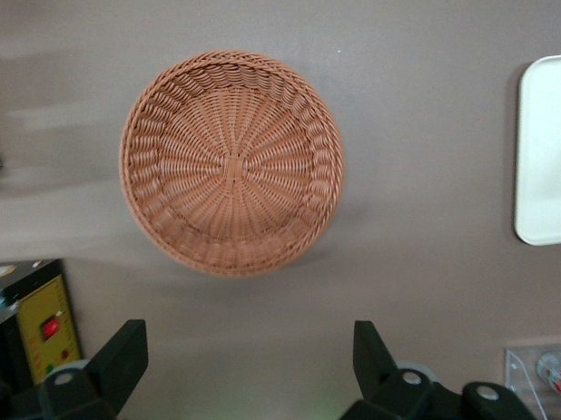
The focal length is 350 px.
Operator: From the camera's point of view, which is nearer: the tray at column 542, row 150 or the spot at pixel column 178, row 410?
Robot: The tray at column 542, row 150
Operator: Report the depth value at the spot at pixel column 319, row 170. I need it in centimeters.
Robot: 48.2 centimeters
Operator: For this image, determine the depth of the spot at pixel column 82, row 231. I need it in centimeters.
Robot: 53.2 centimeters
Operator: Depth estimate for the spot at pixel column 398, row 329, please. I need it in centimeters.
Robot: 56.2 centimeters
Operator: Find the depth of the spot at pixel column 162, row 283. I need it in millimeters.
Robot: 548 millimeters
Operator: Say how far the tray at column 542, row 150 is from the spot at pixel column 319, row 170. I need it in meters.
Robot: 0.322 meters
